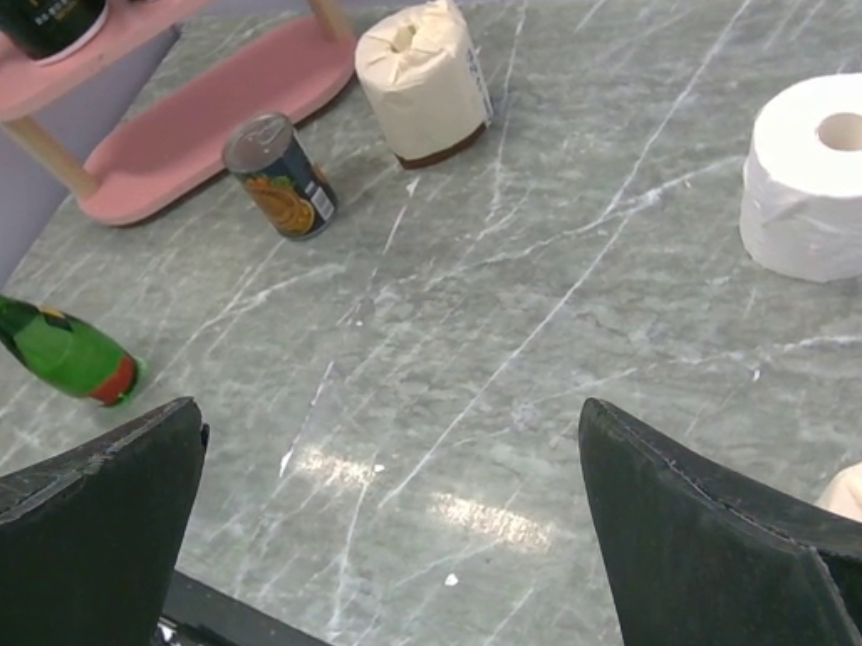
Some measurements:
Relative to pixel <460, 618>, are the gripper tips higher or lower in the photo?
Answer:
higher
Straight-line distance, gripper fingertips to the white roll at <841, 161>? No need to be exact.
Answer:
16 in
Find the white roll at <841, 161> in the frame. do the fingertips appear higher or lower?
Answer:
lower
